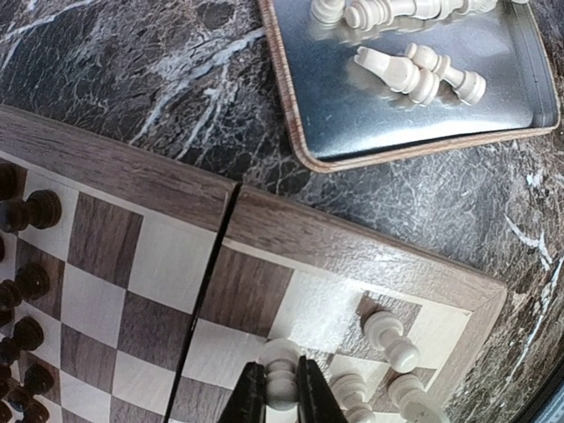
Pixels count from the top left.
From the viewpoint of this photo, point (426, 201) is fourteen centimetres away.
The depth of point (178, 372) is eleven centimetres.
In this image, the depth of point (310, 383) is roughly seven centimetres.
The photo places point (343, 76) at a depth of twelve centimetres.
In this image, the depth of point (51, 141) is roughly ten centimetres.
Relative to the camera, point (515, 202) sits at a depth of fourteen centimetres.
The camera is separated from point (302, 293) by eleven centimetres.
